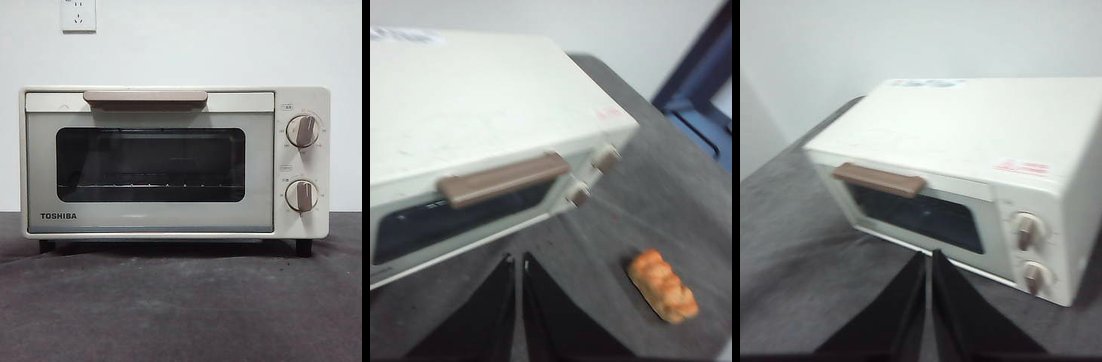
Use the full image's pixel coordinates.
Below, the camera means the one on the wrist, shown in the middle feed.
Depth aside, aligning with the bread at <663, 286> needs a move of 20.2 cm right and 23.8 cm down.
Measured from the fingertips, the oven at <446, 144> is 18.2 cm away.
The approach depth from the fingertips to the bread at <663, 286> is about 29.6 cm.
